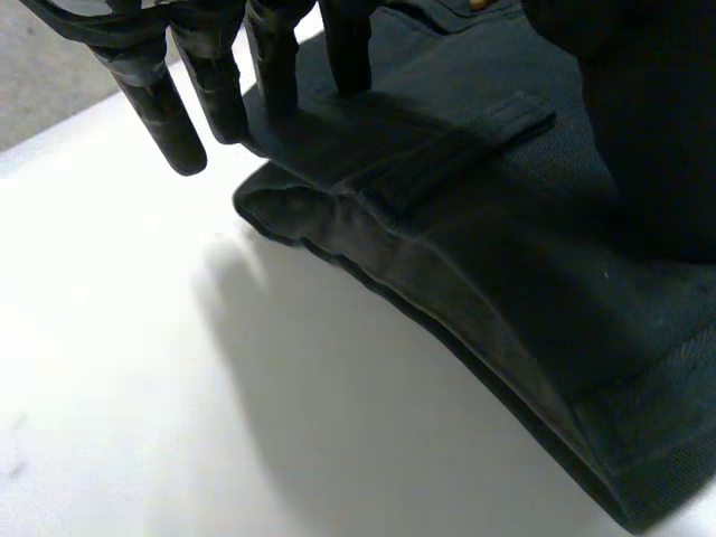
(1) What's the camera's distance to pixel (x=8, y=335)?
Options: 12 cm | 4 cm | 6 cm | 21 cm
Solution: 21 cm
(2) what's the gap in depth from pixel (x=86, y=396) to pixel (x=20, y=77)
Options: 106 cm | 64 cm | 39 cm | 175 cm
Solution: 39 cm
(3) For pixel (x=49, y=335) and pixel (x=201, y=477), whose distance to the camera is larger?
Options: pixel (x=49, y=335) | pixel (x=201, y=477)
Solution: pixel (x=49, y=335)
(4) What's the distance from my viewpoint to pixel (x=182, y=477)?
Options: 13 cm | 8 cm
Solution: 13 cm
